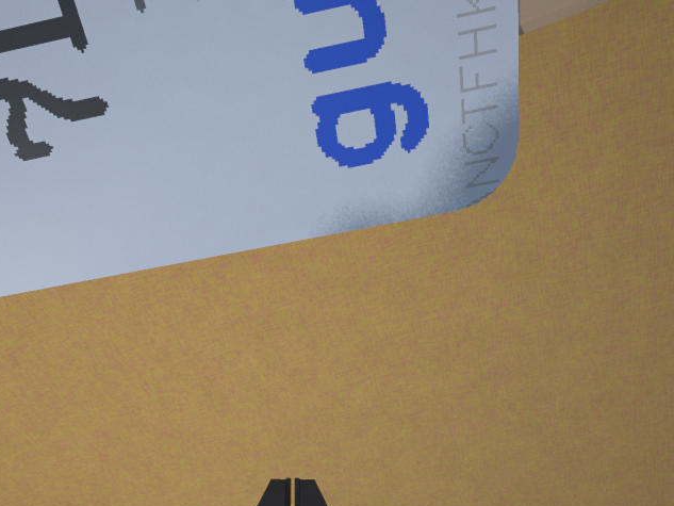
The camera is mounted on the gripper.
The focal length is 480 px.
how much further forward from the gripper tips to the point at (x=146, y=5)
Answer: Something like 0.6 cm.
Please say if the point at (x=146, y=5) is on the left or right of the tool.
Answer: Left.
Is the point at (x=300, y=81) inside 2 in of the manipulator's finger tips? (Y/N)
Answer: N.
